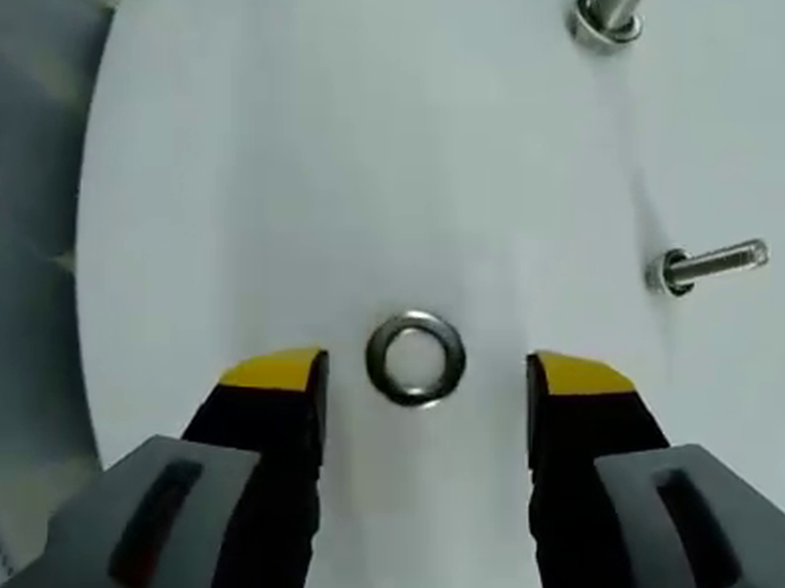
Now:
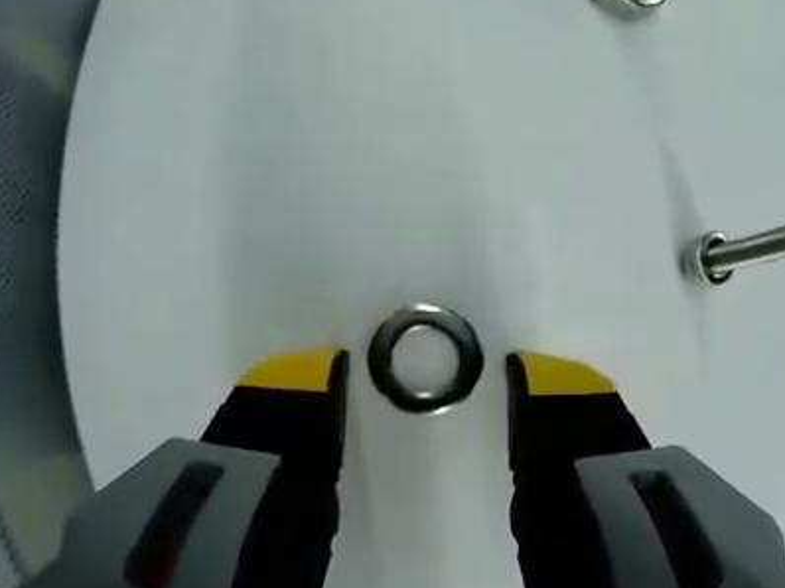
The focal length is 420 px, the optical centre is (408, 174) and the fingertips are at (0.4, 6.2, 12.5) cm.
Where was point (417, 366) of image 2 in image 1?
[408, 365]
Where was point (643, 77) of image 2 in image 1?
[617, 107]
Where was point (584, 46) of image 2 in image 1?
[562, 78]
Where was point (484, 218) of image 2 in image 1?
[467, 235]
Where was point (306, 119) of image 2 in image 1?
[308, 144]
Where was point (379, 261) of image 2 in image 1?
[374, 273]
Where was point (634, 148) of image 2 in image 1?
[605, 174]
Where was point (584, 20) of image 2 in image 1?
[563, 54]
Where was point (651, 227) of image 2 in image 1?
[620, 245]
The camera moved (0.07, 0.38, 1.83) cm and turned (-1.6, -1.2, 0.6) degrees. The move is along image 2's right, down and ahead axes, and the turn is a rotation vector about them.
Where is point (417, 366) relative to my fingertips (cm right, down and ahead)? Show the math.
In image 1: (408, 365)
Lens distortion: too large to triangulate
Depth by eye ≈ 12.0 cm
Right of the camera ≈ 0.3 cm
Down from the camera ≈ 5.9 cm
From the fingertips = (right, down, depth) - fingertips = (0.3, 5.9, 12.0) - (0.4, 6.2, 12.5) = (-0.1, -0.3, -0.5) cm
Between the fingers? yes
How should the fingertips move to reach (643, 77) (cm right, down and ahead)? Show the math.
In image 1: (617, 107)
Lens distortion: too large to triangulate
Depth by eye ≈ 15.0 cm
Right of the camera ≈ 9.7 cm
Down from the camera ≈ -4.0 cm
From the fingertips = (right, down, depth) - fingertips = (9.7, -4.0, 15.0) - (0.4, 6.2, 12.5) = (9.3, -10.2, 2.5) cm
Between the fingers? no
